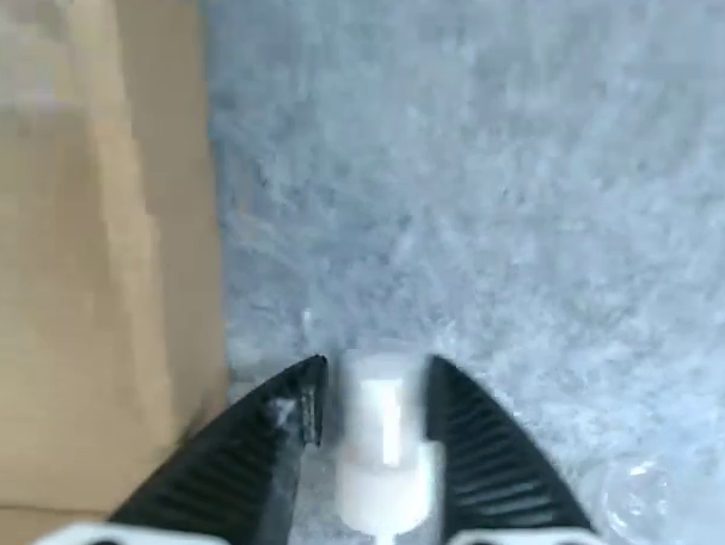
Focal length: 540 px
Relative to the camera, the grey desk at (x=516, y=165) sits at a depth of 4 in.
Relative to the camera, the spot at pixel (x=250, y=360) sits at a depth of 5 in.
Relative to the camera, the spot at pixel (x=479, y=183) sits at a depth of 4 in.
Relative to the camera, the spot at pixel (x=651, y=106) sits at a depth of 4 in.
Relative to the camera, the spot at pixel (x=56, y=110) sits at a depth of 4 in.
Relative to the camera, the spot at pixel (x=345, y=343) sits at a depth of 5 in.
